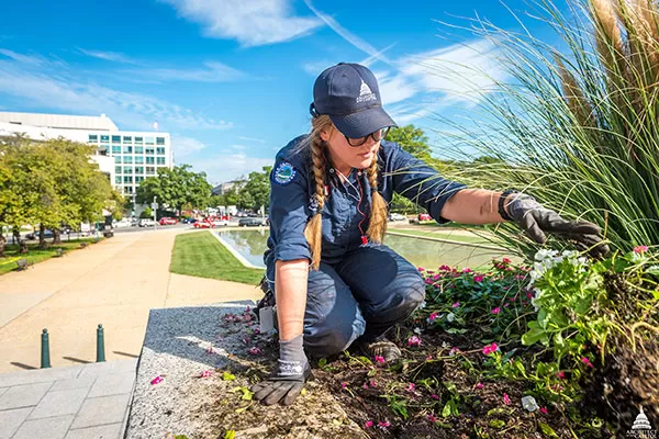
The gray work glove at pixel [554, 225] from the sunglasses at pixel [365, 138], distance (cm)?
51

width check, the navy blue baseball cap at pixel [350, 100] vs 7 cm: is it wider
Yep

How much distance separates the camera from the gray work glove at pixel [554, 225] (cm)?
114

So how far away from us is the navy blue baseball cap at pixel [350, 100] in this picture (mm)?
1344

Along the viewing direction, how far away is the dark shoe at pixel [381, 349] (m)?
1.51

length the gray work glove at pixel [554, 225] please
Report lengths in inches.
10

